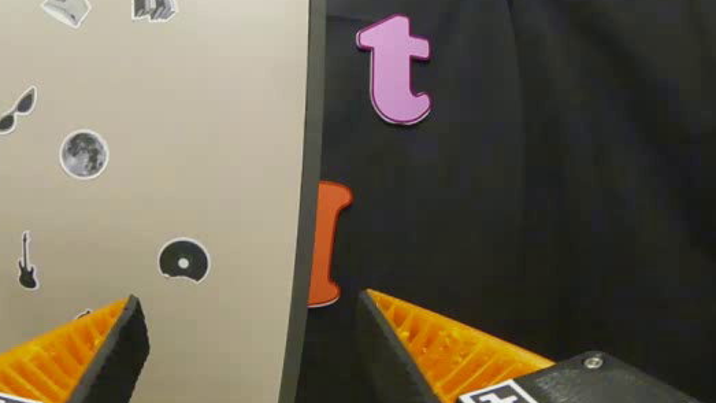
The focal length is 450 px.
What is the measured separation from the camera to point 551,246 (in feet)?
3.158

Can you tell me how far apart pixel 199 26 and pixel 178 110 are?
102 millimetres

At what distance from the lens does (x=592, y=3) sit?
2.749ft

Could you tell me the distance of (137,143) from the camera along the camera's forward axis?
36.3cm

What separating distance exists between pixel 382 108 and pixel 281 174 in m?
0.584

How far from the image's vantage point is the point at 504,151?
1.068 m

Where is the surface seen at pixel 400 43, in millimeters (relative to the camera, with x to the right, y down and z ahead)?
(112, -407, 968)

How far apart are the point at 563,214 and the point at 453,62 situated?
49.5 centimetres

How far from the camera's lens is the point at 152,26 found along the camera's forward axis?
0.366m

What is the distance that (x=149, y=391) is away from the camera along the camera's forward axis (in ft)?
1.228

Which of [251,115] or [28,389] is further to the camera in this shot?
[251,115]

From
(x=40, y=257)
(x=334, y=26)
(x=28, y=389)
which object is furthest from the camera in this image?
(x=334, y=26)

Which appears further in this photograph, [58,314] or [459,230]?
[459,230]

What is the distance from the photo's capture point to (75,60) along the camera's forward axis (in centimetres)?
33.7

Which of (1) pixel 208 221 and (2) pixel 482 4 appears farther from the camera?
(2) pixel 482 4

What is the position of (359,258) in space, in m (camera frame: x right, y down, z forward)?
(0.007, 0.138, 0.944)

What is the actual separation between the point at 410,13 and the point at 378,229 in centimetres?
58.5

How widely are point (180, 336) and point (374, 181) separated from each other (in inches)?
24.99

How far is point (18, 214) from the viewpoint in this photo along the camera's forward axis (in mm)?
319

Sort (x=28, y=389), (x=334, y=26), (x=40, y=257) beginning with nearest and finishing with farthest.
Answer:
(x=28, y=389) → (x=40, y=257) → (x=334, y=26)

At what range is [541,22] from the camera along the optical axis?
3.228 feet

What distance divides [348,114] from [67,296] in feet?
2.324

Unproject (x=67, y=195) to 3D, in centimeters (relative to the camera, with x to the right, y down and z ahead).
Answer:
(-25.9, 0.6, 33.9)
